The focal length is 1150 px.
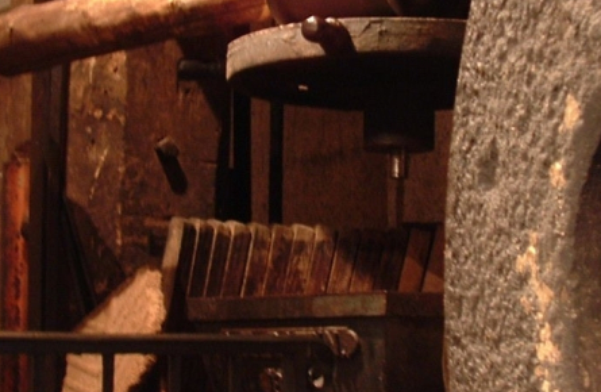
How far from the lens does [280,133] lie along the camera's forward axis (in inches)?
192

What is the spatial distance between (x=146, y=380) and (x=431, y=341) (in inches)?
43.8

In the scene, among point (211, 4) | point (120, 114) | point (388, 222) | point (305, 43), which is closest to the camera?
point (305, 43)

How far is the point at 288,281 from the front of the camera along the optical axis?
3.64m

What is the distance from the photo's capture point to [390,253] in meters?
3.41

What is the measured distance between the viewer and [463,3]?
3030 millimetres

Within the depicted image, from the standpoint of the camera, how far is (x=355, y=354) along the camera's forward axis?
3068 millimetres

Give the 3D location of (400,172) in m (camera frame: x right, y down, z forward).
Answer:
(0.29, -0.07, 3.30)

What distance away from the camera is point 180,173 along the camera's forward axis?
4.35 m

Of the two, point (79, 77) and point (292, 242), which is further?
point (79, 77)

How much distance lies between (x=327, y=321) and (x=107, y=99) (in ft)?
5.13

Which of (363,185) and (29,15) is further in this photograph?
(363,185)

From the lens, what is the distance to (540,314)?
1.01 m

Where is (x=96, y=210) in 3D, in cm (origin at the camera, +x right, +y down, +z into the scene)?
(-75, 5, 427)

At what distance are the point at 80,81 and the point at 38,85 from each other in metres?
0.17

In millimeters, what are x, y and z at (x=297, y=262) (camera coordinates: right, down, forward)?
(-8, 212, 3642)

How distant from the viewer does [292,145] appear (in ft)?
19.9

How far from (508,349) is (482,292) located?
0.20 ft

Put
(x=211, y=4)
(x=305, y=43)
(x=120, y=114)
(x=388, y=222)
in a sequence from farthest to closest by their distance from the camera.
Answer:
(x=388, y=222), (x=120, y=114), (x=211, y=4), (x=305, y=43)

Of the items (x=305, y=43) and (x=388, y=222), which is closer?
(x=305, y=43)

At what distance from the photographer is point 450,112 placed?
16.1 feet

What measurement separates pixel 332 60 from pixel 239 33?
1873 mm

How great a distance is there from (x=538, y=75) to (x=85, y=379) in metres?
3.12
